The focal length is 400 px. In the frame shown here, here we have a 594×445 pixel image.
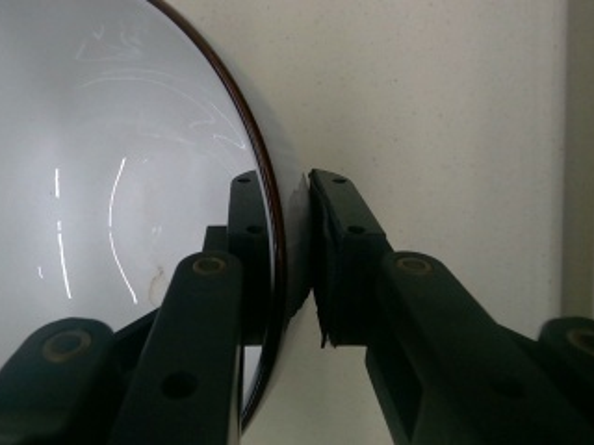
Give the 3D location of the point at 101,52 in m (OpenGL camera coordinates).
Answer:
(-0.059, 0.051, -0.115)

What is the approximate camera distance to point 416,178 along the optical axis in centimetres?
14.6

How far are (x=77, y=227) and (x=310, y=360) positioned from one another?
10.5 centimetres

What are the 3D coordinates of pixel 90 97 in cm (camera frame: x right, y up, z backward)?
(-6.9, 4.2, -12.7)

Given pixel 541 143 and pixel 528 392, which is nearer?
pixel 528 392

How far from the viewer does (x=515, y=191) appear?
0.145 meters

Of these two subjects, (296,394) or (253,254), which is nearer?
(253,254)

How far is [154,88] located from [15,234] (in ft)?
0.278

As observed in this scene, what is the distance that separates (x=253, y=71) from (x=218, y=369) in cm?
11.7

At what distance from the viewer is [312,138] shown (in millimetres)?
146

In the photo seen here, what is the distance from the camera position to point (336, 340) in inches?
3.30

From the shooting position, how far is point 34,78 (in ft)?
0.402

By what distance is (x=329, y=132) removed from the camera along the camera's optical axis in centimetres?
14.5

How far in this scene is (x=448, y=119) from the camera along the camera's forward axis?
0.143 meters

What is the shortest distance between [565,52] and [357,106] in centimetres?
6.8

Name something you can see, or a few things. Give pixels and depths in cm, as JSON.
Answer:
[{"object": "white ribbed bowl", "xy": [54, 214], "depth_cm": 14.8}]

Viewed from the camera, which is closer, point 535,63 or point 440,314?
point 440,314

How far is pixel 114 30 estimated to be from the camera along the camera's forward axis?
0.107 metres
